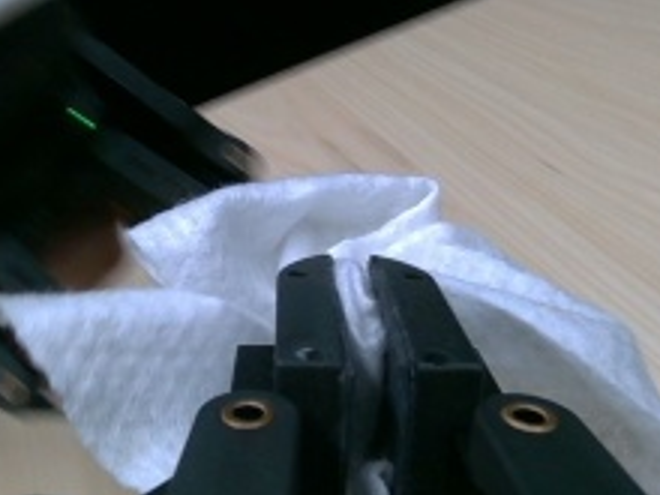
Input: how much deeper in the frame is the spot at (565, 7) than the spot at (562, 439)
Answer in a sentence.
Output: Along the optical axis, the spot at (565, 7) lies beyond the spot at (562, 439) by 44.1 cm.
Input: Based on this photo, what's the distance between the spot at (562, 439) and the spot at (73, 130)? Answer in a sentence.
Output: The vector from the spot at (562, 439) to the spot at (73, 130) has a length of 12.7 cm.
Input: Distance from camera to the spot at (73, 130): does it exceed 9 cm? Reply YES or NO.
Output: YES
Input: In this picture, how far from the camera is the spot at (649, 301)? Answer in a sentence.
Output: The scene depth at the spot at (649, 301) is 27.6 cm.
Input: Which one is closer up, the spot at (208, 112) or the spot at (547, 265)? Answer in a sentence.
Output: In this photo, of the spot at (208, 112) and the spot at (547, 265), the one closer to the camera is the spot at (547, 265).
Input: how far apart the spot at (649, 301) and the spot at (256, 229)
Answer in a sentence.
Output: A straight line from the spot at (649, 301) to the spot at (256, 229) would be 20.6 cm long.
